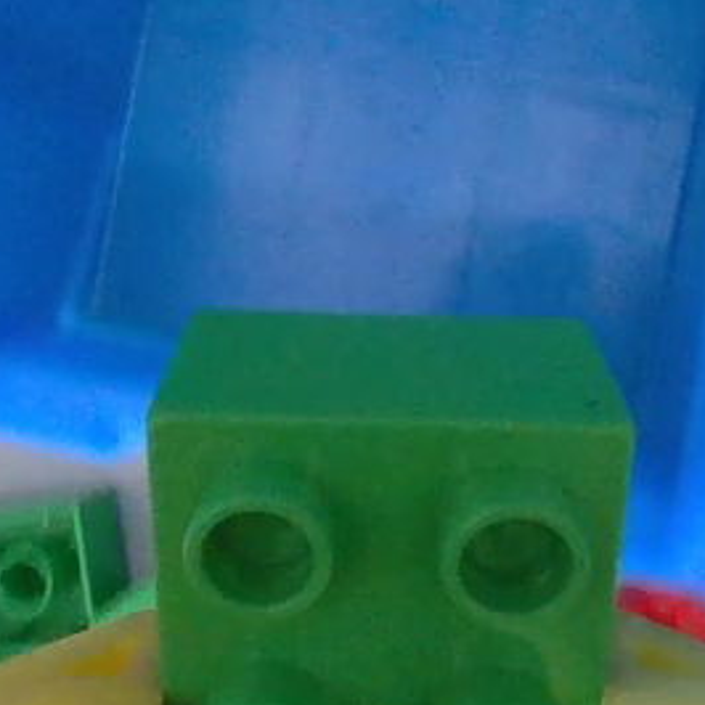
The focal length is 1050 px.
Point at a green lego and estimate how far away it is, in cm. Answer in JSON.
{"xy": [390, 491], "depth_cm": 6.8}
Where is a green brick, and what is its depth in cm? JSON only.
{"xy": [19, 573], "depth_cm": 22.7}
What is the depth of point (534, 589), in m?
0.069
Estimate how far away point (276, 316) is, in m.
0.084
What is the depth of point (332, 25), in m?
0.233
